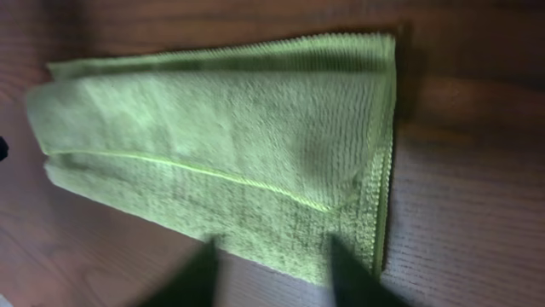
> The surface at <479, 212> is how far from the camera?
About 11.6 cm.
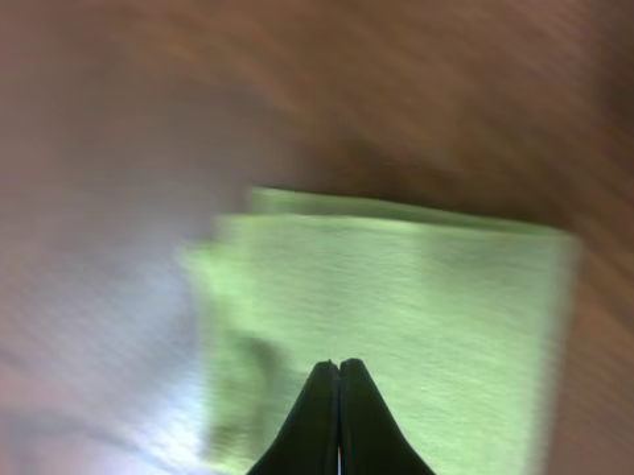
> The surface at <548, 180> is how far from the camera?
About 20.0 cm.
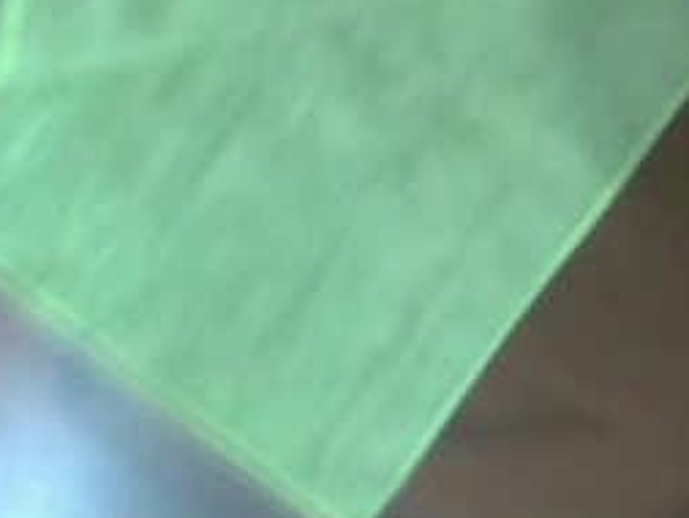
> The surface at <34, 287> is how far from the camera?
About 34.5 cm.
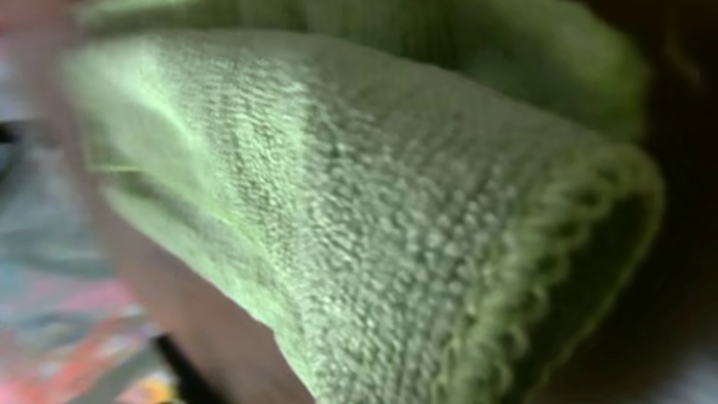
> The surface at <510, 109> is how far from the camera?
About 6.8 cm.
